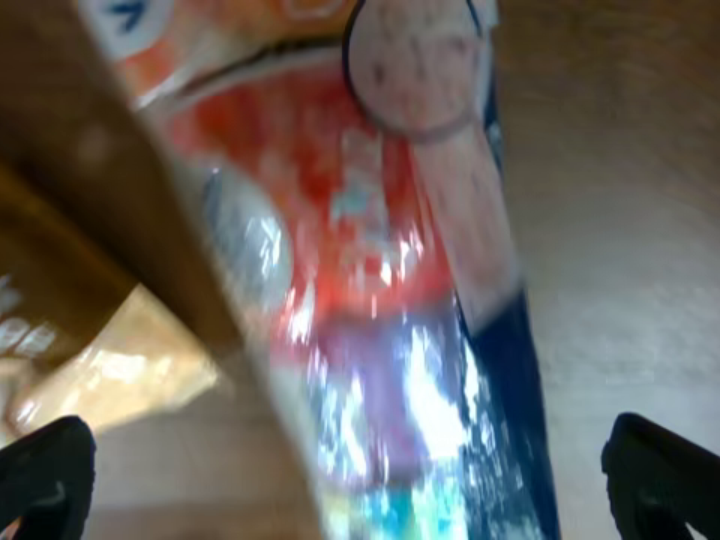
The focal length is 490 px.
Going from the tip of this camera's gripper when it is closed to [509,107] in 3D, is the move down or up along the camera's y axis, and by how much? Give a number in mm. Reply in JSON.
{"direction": "up", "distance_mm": 82}

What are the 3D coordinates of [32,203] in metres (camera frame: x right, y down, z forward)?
(-0.092, -0.019, 0.137)

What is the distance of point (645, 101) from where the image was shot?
0.466ft

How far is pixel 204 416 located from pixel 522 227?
13.8 centimetres

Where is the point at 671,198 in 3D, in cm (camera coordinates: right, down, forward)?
(10.1, -2.3, 15.5)

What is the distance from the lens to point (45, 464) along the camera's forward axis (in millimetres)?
74

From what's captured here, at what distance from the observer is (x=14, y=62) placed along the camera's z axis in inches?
5.34

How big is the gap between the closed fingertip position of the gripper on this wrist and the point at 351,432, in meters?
0.032

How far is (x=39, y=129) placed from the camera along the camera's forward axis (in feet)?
0.471

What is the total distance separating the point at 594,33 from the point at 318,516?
212 mm

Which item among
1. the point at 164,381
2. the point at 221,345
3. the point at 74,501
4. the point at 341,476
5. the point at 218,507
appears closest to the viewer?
the point at 74,501

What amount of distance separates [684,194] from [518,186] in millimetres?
55

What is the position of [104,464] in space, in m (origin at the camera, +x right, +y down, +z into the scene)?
(-0.047, 0.036, 0.090)

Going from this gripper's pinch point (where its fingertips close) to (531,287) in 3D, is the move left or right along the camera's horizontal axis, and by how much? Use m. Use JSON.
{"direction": "right", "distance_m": 0.059}

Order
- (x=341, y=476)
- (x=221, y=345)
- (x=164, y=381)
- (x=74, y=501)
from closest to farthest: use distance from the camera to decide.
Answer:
(x=74, y=501)
(x=341, y=476)
(x=164, y=381)
(x=221, y=345)

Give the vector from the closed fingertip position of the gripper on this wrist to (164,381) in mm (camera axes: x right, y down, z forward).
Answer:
(-63, 2, 60)

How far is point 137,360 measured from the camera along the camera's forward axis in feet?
0.487

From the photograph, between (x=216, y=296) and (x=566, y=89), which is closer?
(x=566, y=89)

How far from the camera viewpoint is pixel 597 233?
0.160 m

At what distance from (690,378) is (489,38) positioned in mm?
151

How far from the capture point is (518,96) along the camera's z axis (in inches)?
5.56

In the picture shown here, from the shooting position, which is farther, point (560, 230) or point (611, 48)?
point (560, 230)

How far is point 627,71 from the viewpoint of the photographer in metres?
0.138

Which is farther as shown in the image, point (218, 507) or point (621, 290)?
point (218, 507)

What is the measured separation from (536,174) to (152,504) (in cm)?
20.5

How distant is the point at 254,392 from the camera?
0.610 ft

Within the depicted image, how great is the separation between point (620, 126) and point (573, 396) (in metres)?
0.103
